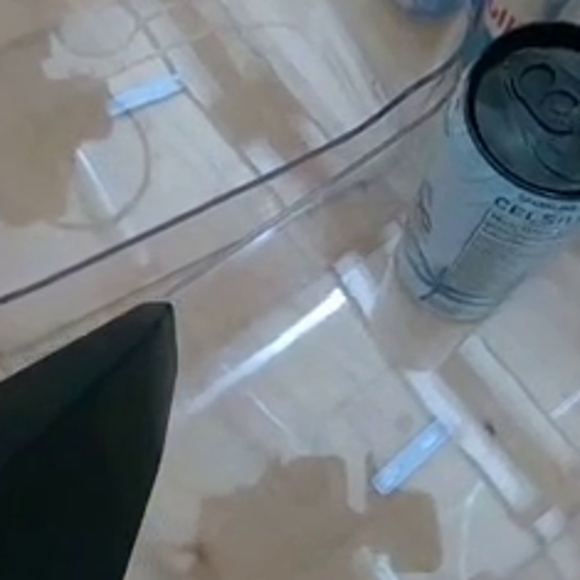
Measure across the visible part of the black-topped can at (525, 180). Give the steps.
Real size ~ 5.2 cm
Edges: (453, 96), (572, 235)
Apparent size = sqrt((572 - 453)**2 + (235 - 96)**2) = 183 px
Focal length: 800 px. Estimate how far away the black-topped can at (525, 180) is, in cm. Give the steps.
Distance = focal length * real size / apparent size = 800 * 5.2 / 183 = 22.7 cm
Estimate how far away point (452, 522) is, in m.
0.329
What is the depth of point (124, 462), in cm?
8.6
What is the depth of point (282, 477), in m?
0.333
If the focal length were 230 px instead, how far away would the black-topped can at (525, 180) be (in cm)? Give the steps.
Distance = focal length * real size / apparent size = 230 * 5.2 / 183 = 6.5 cm
